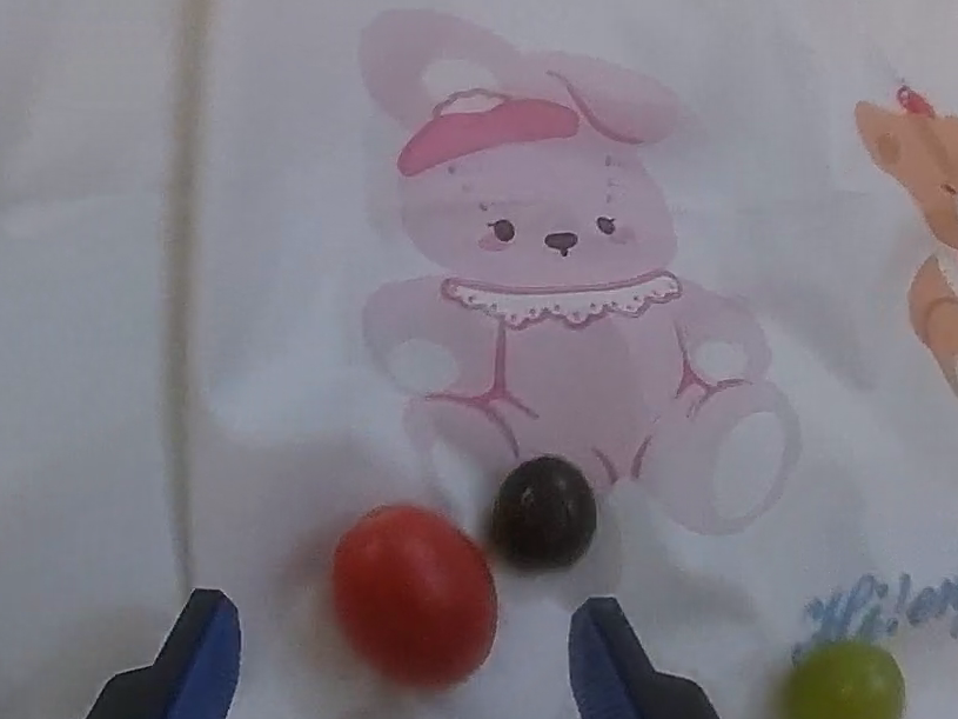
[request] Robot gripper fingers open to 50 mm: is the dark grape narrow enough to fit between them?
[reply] yep
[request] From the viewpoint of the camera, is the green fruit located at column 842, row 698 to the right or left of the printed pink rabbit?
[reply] right
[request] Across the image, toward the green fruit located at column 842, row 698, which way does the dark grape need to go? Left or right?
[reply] right
